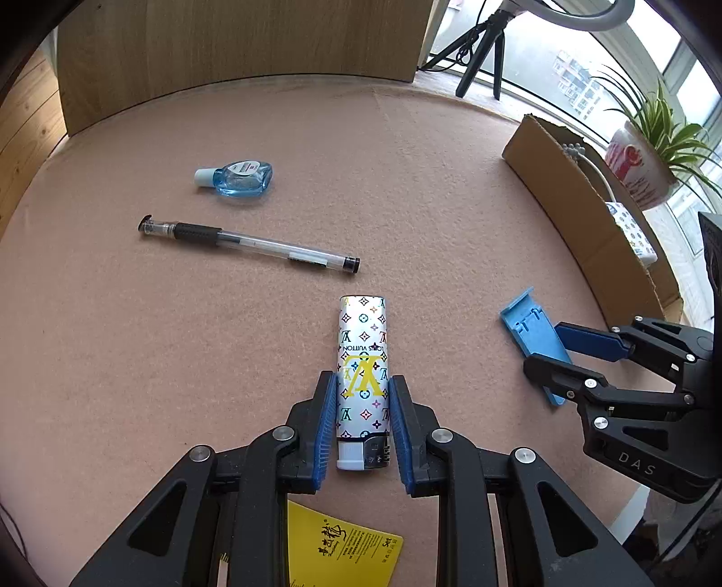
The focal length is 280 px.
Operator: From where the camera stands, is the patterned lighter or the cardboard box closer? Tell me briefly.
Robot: Closer: the patterned lighter
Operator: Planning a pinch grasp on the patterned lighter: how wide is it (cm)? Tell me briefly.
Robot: I'd estimate 2.1 cm.
